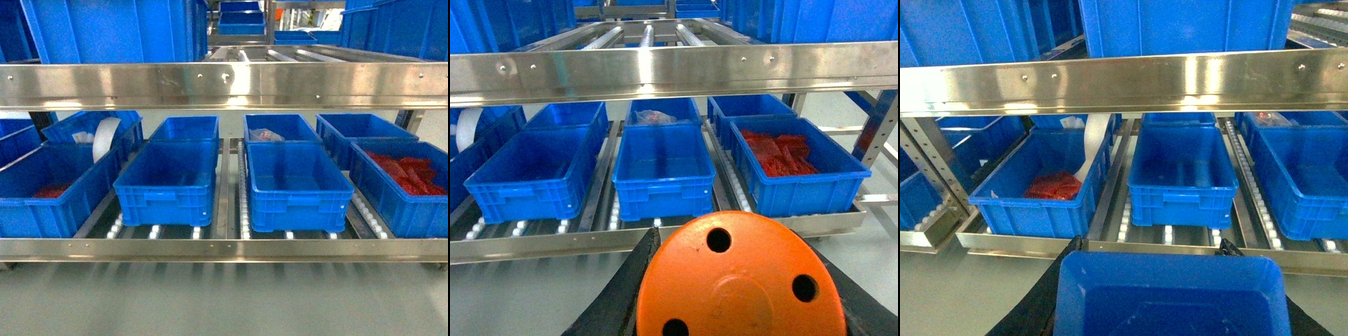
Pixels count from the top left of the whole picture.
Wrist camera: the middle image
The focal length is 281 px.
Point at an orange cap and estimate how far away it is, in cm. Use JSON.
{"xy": [740, 279], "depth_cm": 6.3}
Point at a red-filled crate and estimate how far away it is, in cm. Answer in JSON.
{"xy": [792, 164], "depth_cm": 109.3}
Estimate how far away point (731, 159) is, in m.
1.30
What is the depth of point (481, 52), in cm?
52.6
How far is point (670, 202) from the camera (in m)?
0.92
